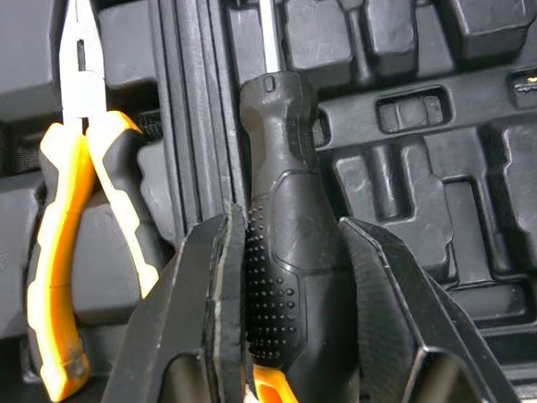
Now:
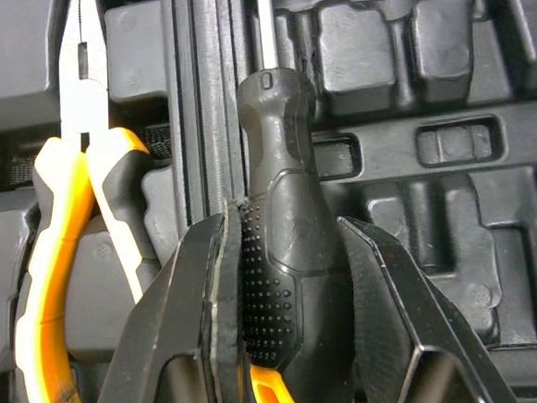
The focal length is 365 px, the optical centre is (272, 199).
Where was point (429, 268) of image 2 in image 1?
[392, 218]
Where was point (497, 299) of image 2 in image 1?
[450, 237]
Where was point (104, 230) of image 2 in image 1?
[105, 202]
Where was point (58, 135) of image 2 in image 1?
[60, 121]
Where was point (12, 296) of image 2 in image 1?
[23, 265]
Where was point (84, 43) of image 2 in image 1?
[81, 41]
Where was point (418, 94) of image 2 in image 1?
[374, 70]
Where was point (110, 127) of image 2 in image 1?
[107, 110]
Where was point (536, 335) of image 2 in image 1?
[489, 273]
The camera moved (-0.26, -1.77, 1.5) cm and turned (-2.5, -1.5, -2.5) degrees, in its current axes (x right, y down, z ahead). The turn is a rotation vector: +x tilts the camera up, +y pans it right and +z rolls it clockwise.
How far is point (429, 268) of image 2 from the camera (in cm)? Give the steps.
In image 1: (392, 218)
Lens distortion: small
With the camera's turn undone = (392, 218) rotated by (2.5, 1.5, 2.5) degrees = (402, 208)
Shift in y = 208 - 268 = -60 px
Pixels from centre = 208 - 199 = 9 px
Depth = (focal length * move down - pixels from centre * move ahead) / shift = (365 * (-1.77) - 9 * 1.5) / (-60) = (-646.05 - 13.5) / (-60) = -659.55 / (-60) = 11.0 cm
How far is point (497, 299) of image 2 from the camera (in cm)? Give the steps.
In image 1: (450, 237)
Lens distortion: small
With the camera's turn undone = (450, 237) rotated by (2.5, 1.5, 2.5) degrees = (460, 229)
Shift in y = 229 - 299 = -70 px
Pixels from centre = 229 - 199 = 30 px
Depth = (focal length * move down - pixels from centre * move ahead) / shift = (365 * (-1.77) - 30 * 1.5) / (-70) = (-646.05 - 45) / (-70) = -691.05 / (-70) = 9.9 cm
